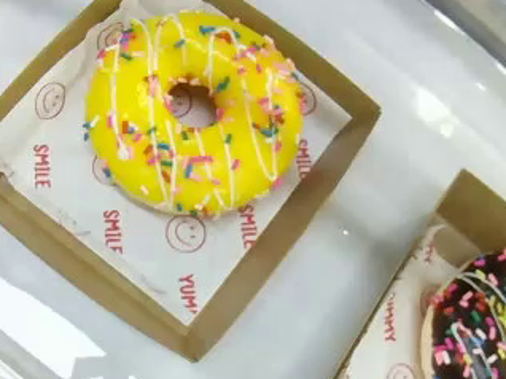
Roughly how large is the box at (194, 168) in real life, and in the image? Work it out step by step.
Real size ≈ 13.6 cm
Opposite edges: (44, 48), (290, 245)
Apparent size = √((290 - 44)² + (245 - 48)²) = 315 px
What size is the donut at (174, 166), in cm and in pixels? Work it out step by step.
Real size ≈ 9.1 cm
Opposite edges: (86, 107), (302, 120)
Apparent size = √((302 - 86)² + (120 - 107)²) = 216 px
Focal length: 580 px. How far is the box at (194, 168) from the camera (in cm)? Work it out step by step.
Depth = focal length · real size / apparent size = 580 · 13.6 / 315 = 25.0 cm
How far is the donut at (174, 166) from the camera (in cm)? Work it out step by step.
Depth = focal length · real size / apparent size = 580 · 9.1 / 216 = 24.4 cm
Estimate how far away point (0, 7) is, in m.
0.261
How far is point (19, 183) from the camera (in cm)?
25.0
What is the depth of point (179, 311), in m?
0.250
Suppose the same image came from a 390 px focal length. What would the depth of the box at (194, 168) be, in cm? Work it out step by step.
Depth = focal length · real size / apparent size = 390 · 13.6 / 315 = 16.8 cm
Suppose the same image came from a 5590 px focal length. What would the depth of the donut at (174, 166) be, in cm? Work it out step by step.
Depth = focal length · real size / apparent size = 5590 · 9.1 / 216 = 235.5 cm
